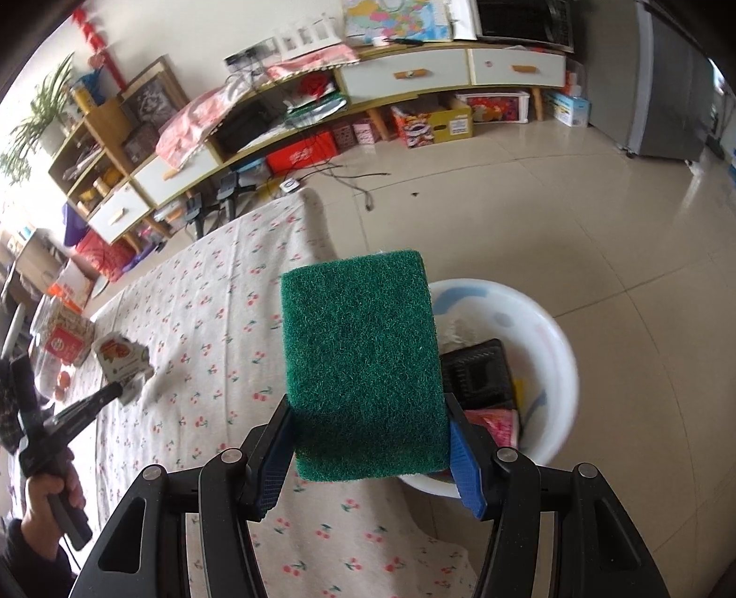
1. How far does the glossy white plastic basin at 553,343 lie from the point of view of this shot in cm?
21.1
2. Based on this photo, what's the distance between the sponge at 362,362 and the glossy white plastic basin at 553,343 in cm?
19.7
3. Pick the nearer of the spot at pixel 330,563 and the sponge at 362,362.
sponge at 362,362
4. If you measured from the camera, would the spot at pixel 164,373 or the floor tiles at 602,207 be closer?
spot at pixel 164,373
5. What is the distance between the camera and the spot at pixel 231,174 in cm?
100.3
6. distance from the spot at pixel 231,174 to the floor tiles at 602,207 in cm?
133.1
